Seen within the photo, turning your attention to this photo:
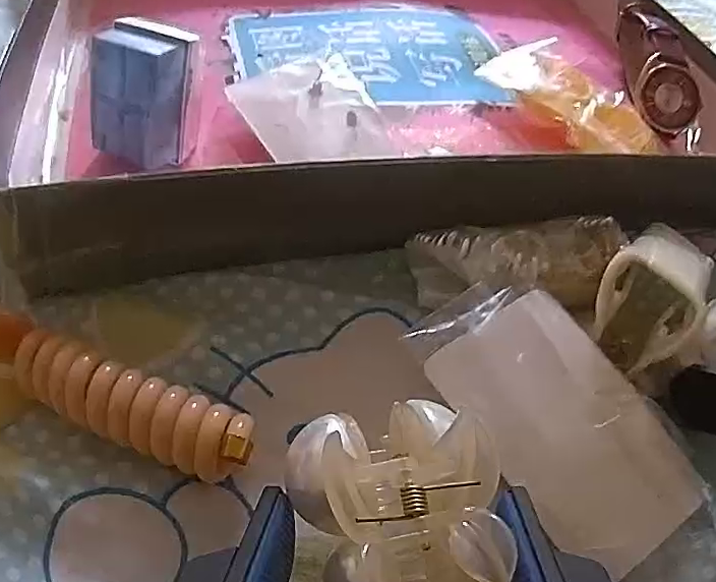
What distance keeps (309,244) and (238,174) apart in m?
0.034

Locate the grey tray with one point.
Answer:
[393, 208]

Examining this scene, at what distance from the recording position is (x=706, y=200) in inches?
8.18

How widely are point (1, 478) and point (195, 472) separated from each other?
49mm

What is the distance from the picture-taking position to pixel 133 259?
0.530 feet

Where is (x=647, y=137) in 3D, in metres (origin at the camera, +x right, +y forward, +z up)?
(0.115, 0.228, 0.064)

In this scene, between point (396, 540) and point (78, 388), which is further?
point (78, 388)

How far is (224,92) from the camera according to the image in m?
0.212

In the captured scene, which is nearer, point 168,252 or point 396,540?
point 396,540

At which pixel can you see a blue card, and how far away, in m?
(372, 55), 0.259 m

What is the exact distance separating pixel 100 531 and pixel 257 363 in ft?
0.186

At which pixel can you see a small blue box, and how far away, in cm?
(143, 91), 17.5 cm

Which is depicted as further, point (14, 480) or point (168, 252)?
point (168, 252)

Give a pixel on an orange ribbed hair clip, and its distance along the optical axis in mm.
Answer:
(128,401), 128 mm

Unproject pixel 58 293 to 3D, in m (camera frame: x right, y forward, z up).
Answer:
(-0.084, 0.161, 0.001)

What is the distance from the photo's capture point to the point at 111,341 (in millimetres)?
154

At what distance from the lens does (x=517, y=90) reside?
241mm

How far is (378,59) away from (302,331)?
0.482 feet

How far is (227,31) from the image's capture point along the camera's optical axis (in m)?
0.264

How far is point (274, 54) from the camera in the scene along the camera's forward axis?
251 millimetres

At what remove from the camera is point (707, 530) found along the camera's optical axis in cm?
13.1

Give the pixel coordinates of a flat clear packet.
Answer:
[565,421]
